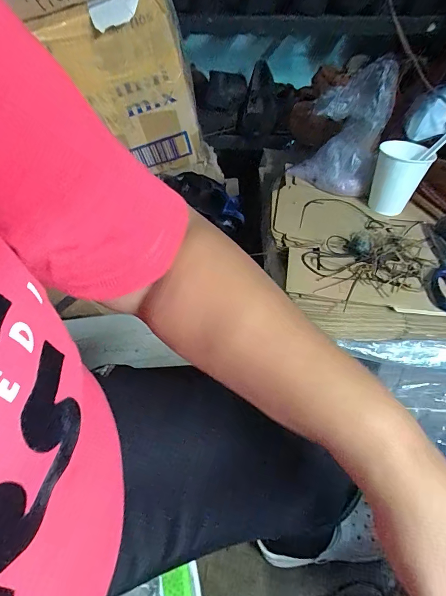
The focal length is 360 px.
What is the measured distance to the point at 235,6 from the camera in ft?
2.493

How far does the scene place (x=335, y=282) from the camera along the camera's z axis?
41.7 cm

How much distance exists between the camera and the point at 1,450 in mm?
140

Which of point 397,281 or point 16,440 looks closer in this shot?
point 16,440

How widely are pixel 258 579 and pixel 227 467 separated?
390 mm

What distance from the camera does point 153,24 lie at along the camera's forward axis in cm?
37.5

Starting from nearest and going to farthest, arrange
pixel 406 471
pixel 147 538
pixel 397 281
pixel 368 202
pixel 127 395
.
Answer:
1. pixel 406 471
2. pixel 147 538
3. pixel 127 395
4. pixel 397 281
5. pixel 368 202

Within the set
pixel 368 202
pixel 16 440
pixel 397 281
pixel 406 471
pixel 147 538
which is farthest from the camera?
pixel 368 202

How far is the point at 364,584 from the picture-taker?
581mm

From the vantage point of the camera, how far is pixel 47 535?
173 millimetres

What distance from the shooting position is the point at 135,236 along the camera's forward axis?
0.219 meters

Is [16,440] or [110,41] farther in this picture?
[110,41]

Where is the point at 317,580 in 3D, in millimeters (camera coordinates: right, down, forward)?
(153, 459, 583)

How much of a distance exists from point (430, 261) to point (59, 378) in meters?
0.441

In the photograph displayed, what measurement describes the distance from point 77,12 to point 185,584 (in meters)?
0.684

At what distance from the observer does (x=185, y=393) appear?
1.210 ft

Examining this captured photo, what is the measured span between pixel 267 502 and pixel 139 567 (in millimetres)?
126

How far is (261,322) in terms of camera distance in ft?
0.711

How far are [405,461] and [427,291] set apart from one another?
29.4 centimetres

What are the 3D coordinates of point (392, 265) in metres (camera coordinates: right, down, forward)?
(0.207, -0.039, 0.439)

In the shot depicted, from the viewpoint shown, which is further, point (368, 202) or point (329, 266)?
point (368, 202)

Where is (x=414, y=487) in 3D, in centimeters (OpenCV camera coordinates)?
(9.1, 9.1, 17.2)

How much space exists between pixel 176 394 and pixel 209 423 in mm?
45
